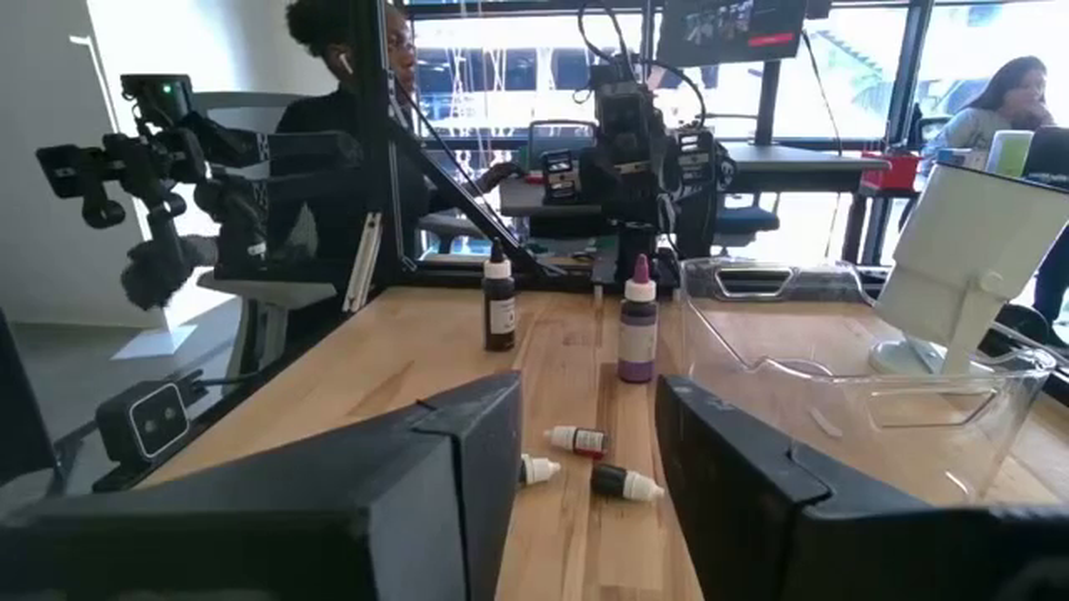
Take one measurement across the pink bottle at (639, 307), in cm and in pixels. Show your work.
Actual size ≈ 12.3 cm
Edge pixels: (635, 383), (642, 254)
Size in pixels = sqrt((642 - 635)^2 + (383 - 254)^2) = 129 px
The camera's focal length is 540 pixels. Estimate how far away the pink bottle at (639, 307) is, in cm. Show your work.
Depth = focal length * actual size / size in pixels = 540 * 12.3 / 129 = 51.5 cm
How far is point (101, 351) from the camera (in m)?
2.709
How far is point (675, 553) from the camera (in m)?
0.324
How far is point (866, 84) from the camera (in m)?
3.593
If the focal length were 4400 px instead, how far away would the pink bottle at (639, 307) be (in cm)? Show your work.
Depth = focal length * actual size / size in pixels = 4400 * 12.3 / 129 = 419.5 cm
